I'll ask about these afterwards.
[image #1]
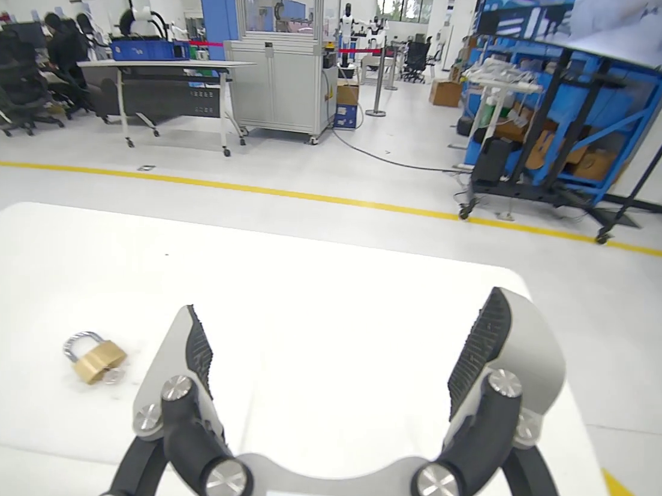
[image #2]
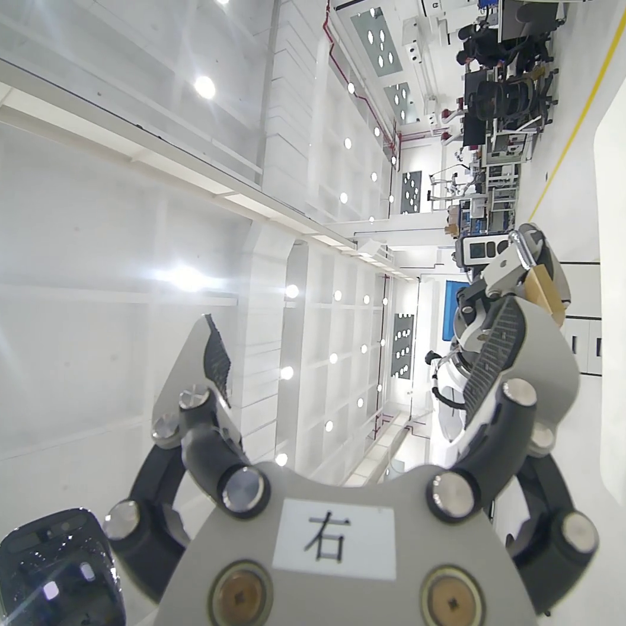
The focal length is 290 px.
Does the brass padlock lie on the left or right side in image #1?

Left.

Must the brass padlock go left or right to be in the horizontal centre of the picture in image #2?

Left.

